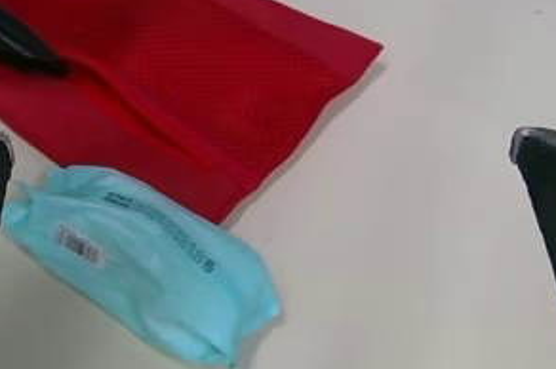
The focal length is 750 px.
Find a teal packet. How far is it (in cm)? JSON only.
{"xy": [187, 286], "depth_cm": 25.9}
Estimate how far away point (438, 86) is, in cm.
39.1
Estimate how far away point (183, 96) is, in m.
0.344
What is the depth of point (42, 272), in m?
0.271
